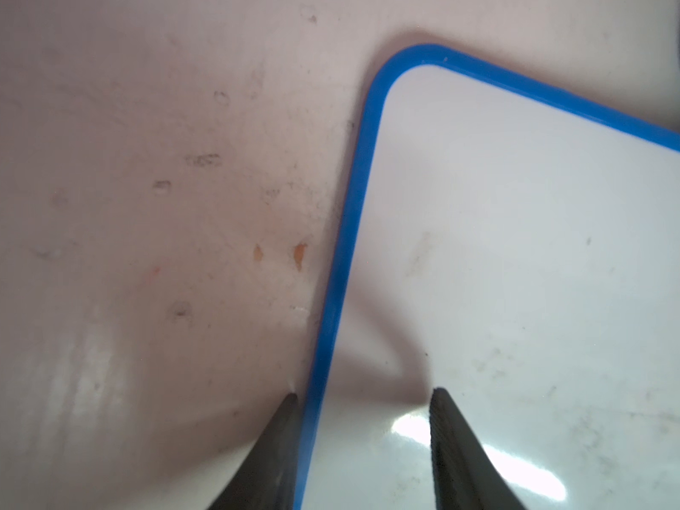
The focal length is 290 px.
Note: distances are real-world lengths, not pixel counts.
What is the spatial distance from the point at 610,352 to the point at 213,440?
0.144 m

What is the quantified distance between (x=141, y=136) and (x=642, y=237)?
0.170 meters

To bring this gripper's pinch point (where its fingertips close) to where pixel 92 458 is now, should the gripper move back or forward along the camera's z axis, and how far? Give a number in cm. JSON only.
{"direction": "back", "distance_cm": 1.9}

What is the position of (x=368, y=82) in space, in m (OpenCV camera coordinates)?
(0.009, -0.049, 0.085)

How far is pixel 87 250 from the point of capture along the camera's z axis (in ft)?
0.227

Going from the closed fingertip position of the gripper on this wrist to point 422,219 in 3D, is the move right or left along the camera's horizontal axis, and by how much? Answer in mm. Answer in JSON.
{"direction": "right", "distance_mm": 23}

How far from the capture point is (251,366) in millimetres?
89

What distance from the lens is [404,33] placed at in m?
0.086

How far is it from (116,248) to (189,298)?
2.0cm

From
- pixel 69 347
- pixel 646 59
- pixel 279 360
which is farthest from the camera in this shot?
pixel 646 59

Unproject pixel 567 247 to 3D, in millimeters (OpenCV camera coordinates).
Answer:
(84, -2, 100)

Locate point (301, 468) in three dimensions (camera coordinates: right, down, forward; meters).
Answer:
(-0.013, 0.069, 0.100)

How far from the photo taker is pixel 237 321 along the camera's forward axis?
0.279ft

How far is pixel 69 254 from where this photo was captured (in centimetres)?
6.8

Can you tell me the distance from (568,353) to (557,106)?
0.086 metres

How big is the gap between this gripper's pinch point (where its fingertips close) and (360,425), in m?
0.018

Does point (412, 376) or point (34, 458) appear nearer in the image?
point (34, 458)

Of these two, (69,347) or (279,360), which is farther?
(279,360)

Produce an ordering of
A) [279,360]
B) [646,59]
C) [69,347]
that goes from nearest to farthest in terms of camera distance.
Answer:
[69,347], [279,360], [646,59]

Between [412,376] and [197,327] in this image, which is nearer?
[197,327]

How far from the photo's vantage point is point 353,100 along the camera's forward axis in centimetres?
8.5

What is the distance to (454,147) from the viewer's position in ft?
0.304

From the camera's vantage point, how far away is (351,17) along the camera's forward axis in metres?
0.081

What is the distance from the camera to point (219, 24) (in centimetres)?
7.1

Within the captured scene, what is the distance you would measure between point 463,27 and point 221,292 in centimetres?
10.9

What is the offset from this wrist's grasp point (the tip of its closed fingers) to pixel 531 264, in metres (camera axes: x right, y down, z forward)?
(0.063, -0.046, 0.003)
